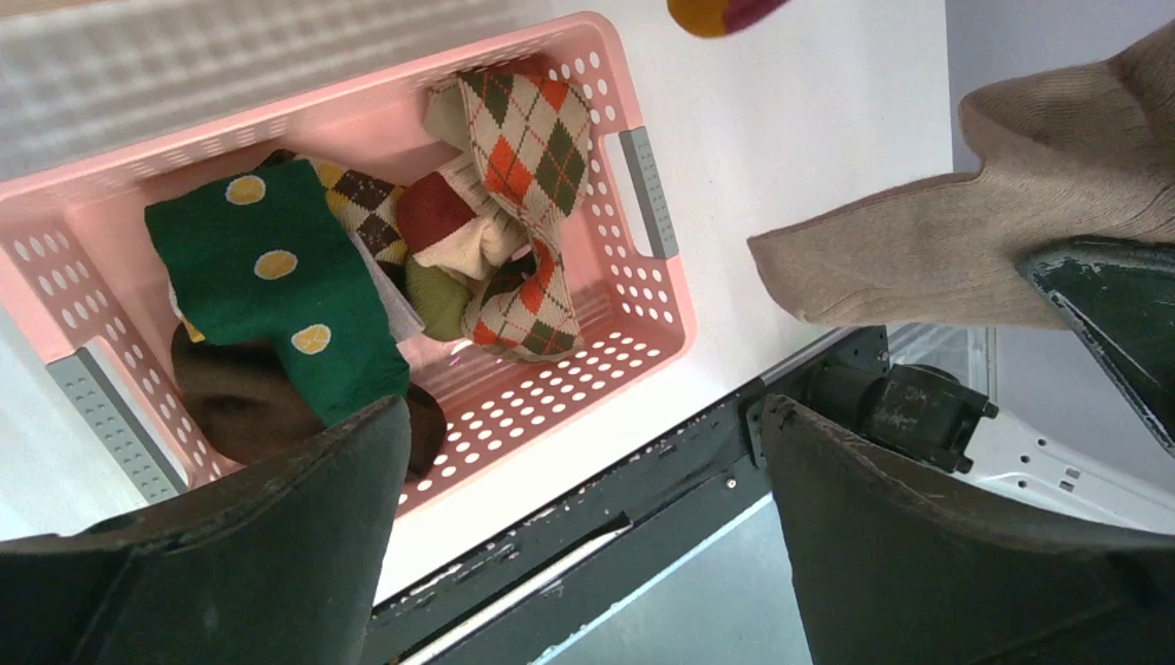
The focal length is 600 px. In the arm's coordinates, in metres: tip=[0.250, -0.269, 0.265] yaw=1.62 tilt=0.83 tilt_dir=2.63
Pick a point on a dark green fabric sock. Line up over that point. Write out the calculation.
Dark green fabric sock: at (270, 280)
Spot straight below the gripper: (396, 300)
Offset right in the image ~ -0.060 m
Offset up in the image ~ 0.017 m
Image right, in the arm's axes = (cos(yaw), sin(yaw)) = (cos(1.62), sin(1.62)) = (-0.049, 0.999)
Image up, in the arm's axes = (-sin(yaw), cos(yaw)) = (-0.999, -0.049)
Move = offset right * image right + offset up * image up = -0.060 * (-0.049, 0.999) + 0.017 * (-0.999, -0.049) = (-0.014, -0.061) m
New position = tip + move = (0.250, -0.269) + (-0.014, -0.061) = (0.236, -0.330) m
Length of the move = sqrt((-0.014)**2 + (-0.061)**2) = 0.063 m
Lined up to begin with (within 0.02 m)? 0.063 >= 0.02, so no
